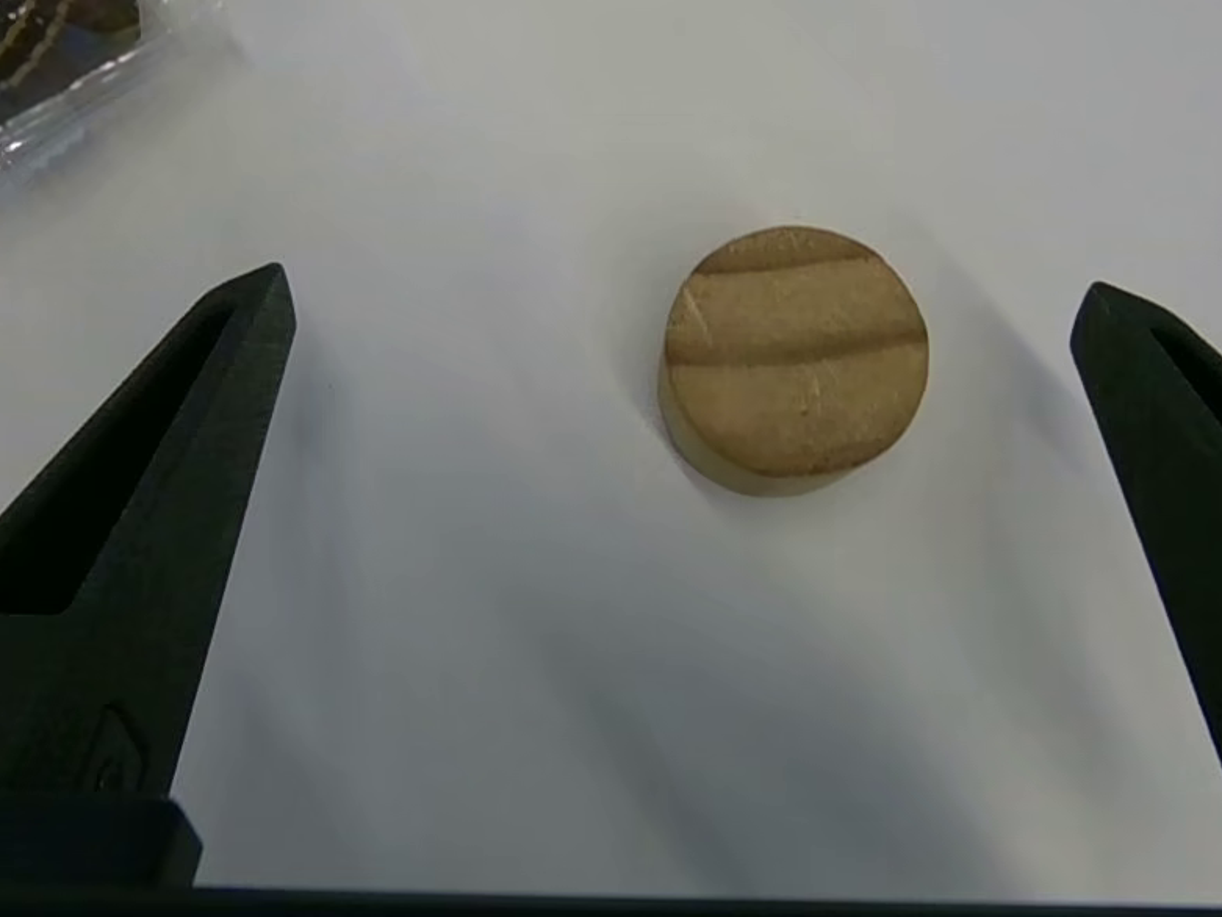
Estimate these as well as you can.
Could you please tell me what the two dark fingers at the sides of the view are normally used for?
They are normally used for gripping and picking up objects.
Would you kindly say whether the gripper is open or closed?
It is open.
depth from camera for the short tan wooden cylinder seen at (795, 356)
125 millimeters
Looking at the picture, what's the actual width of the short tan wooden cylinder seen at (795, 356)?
33 millimeters
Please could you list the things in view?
A short round wooden piece, two dark gripper fingers and part of a clear plastic bag with brownish contents are in view on a white surface.
